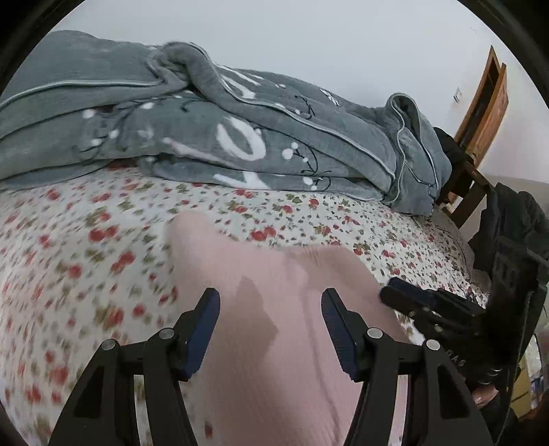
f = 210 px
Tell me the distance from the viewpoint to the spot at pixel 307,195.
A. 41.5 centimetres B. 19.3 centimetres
A
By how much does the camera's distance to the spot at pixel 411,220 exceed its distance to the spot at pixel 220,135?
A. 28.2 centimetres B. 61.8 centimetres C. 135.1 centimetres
A
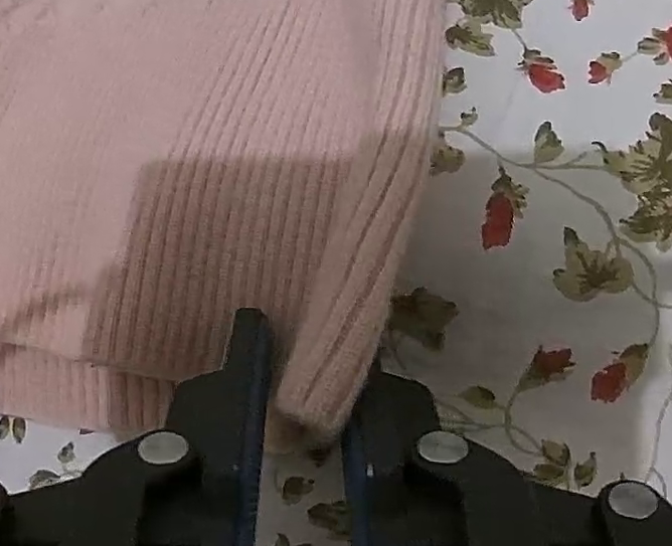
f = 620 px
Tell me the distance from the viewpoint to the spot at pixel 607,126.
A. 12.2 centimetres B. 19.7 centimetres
A
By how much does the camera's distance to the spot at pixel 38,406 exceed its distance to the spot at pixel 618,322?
2.2 centimetres.
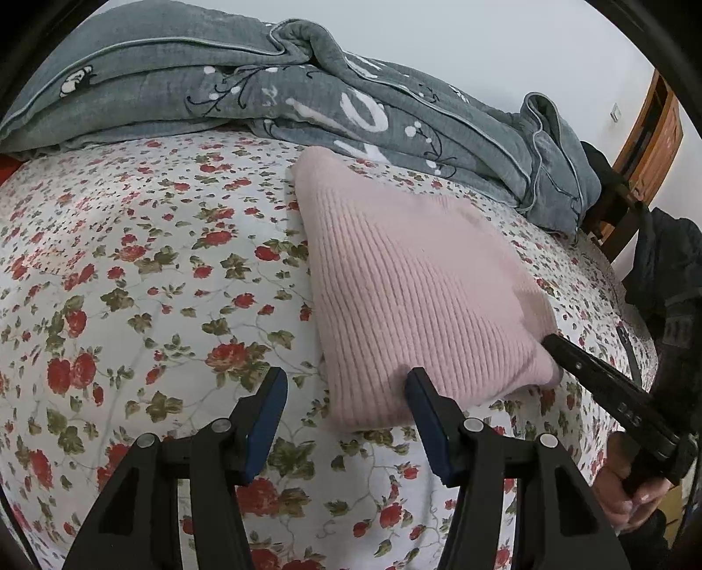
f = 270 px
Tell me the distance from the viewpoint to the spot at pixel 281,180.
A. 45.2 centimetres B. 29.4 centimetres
B
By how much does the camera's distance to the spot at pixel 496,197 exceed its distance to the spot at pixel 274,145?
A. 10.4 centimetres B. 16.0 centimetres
B
